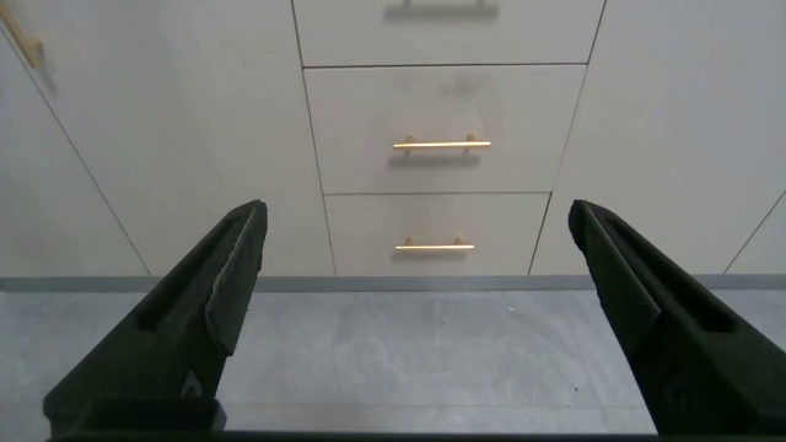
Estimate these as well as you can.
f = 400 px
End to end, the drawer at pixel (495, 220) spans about thirty-eight centimetres.
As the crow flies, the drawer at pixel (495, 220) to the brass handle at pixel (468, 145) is seventeen centimetres.
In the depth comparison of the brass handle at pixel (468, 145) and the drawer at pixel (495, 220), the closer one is the brass handle.
